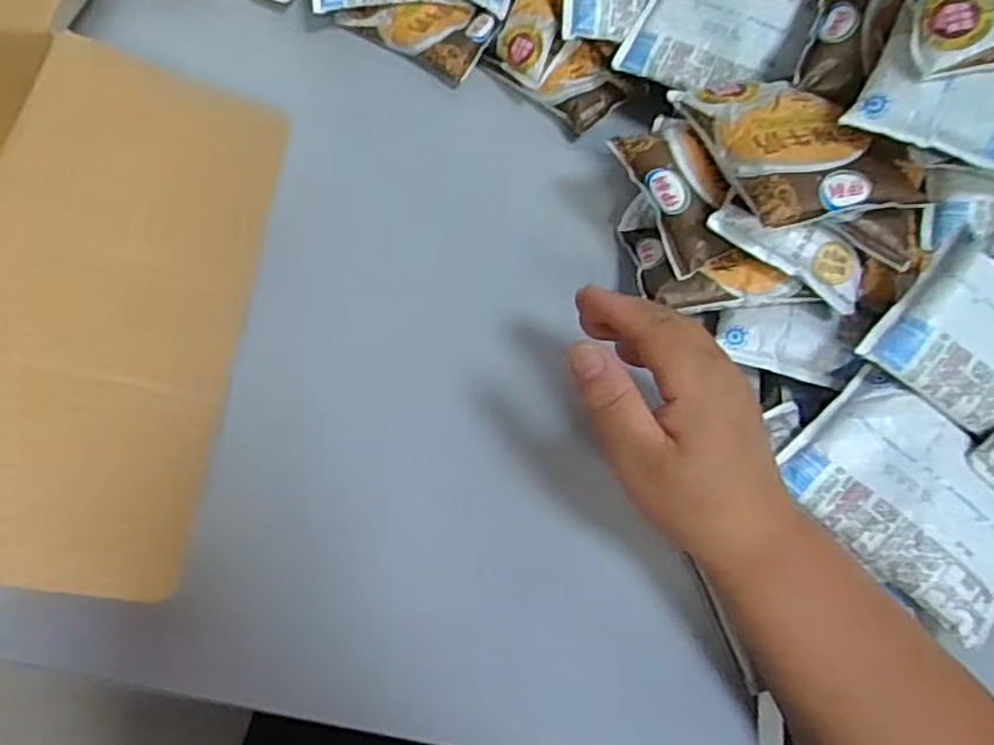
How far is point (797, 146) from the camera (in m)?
0.417
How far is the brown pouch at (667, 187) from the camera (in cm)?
45.4
